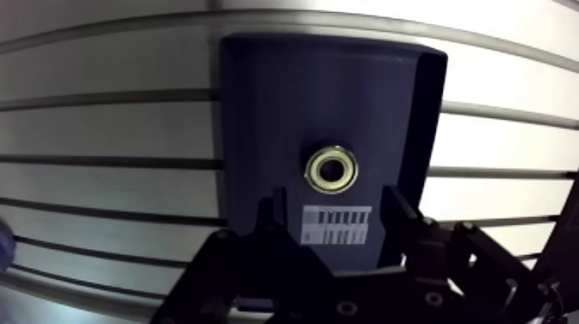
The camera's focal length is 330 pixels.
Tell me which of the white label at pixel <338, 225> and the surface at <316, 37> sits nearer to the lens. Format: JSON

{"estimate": "surface at <316, 37>"}

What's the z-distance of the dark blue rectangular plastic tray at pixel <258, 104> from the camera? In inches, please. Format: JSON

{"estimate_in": 8.0}

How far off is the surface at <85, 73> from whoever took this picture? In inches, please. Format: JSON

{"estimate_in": 7.8}

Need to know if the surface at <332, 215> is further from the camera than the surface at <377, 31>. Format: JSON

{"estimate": true}

